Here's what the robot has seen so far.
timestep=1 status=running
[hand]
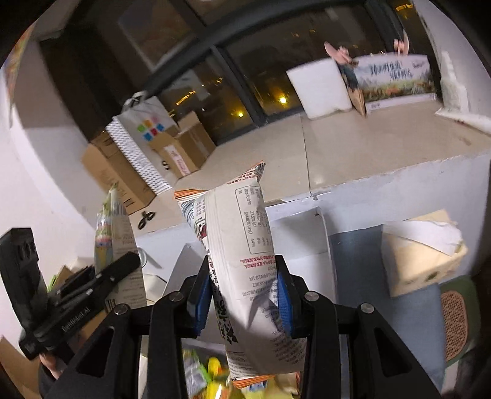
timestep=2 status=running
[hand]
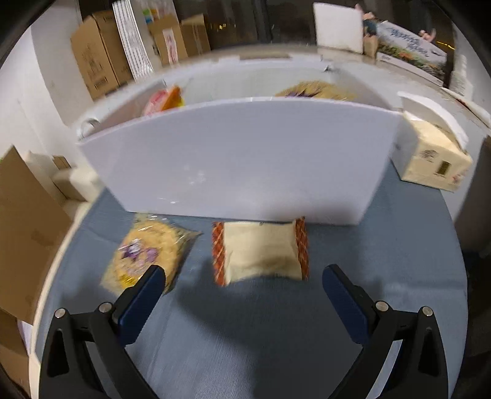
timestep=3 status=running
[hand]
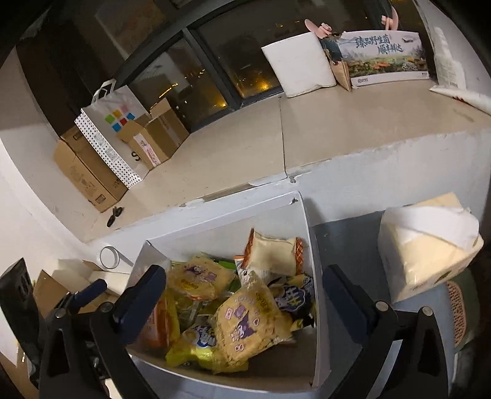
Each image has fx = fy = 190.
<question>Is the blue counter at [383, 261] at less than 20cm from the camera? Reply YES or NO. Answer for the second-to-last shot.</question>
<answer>YES</answer>
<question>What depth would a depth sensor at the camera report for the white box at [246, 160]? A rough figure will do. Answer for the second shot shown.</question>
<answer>approx. 12cm</answer>
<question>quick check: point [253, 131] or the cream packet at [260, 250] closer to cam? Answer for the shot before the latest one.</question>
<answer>point [253, 131]</answer>
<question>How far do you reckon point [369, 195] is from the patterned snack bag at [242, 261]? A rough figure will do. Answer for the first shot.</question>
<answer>approx. 28cm</answer>
